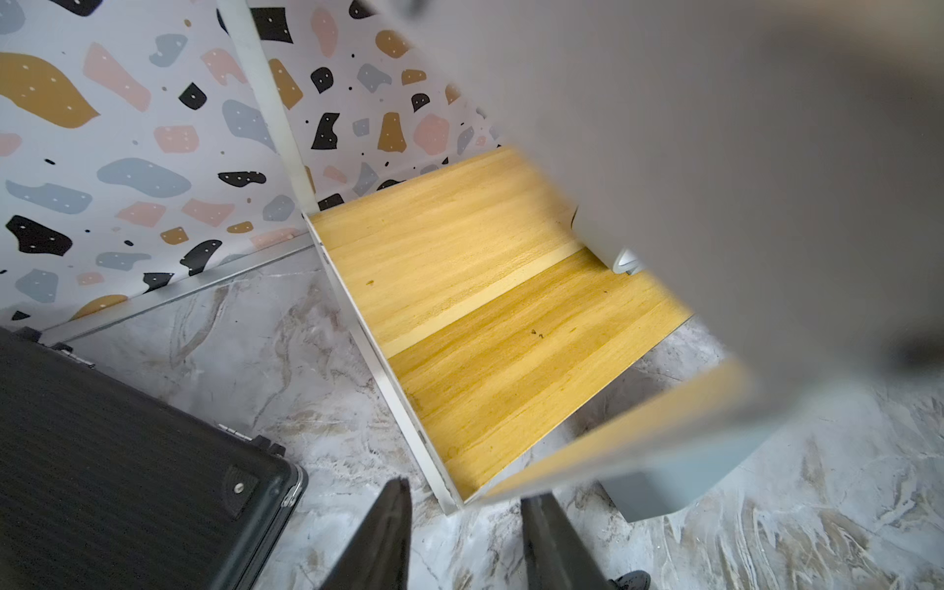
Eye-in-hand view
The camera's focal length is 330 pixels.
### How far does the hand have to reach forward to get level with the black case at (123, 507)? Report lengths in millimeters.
78 millimeters

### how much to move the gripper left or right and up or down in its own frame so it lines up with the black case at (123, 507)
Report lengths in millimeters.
Left by 230 millimeters, down by 123 millimeters

